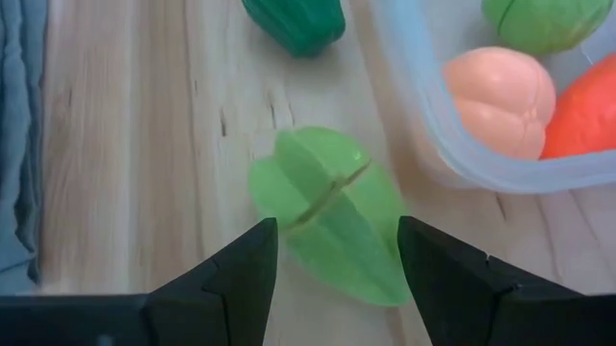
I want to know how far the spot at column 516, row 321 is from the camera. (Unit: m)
About 0.054 metres
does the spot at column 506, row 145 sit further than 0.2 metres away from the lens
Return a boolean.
False
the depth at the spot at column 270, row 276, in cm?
About 9.2 centimetres
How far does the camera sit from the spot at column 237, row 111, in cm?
About 16.8 centimetres
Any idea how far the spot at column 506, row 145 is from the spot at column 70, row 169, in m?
About 0.200 metres
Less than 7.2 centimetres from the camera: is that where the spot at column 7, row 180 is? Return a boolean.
False
